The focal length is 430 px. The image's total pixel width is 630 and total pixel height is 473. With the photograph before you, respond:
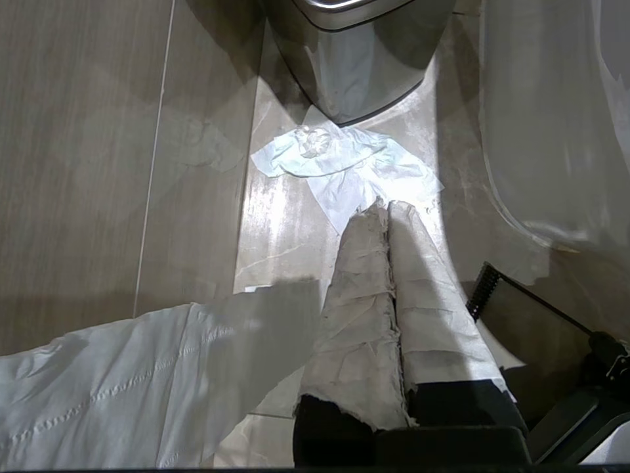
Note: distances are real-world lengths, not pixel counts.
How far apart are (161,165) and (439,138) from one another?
393 millimetres

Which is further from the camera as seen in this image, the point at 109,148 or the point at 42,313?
the point at 109,148

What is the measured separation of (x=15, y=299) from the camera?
0.744 feet

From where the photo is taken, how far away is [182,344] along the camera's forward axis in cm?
18.1

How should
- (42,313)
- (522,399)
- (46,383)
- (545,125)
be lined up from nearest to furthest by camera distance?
(46,383), (42,313), (545,125), (522,399)

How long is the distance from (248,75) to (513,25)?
1.124 feet

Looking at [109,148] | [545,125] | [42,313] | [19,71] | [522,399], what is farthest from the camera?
[522,399]

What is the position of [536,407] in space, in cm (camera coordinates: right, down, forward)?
(30.3, 23.4, 56.4)

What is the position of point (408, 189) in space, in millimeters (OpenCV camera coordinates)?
(132, -66, 600)

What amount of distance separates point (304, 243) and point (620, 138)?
0.415 meters

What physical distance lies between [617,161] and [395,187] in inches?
13.48

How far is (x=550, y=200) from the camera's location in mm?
511

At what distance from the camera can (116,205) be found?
1.010 ft

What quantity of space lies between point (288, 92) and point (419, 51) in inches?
8.44

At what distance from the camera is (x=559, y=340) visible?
1.854ft

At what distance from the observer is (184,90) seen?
0.401 meters

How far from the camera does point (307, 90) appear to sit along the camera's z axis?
0.589 meters

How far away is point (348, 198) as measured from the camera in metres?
0.605

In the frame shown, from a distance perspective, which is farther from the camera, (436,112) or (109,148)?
(436,112)

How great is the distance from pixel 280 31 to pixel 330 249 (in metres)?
0.285

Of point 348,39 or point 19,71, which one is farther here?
point 348,39

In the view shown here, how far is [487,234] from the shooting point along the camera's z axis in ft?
1.942

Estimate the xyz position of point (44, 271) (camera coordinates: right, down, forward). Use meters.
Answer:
(-0.149, 0.020, 0.246)
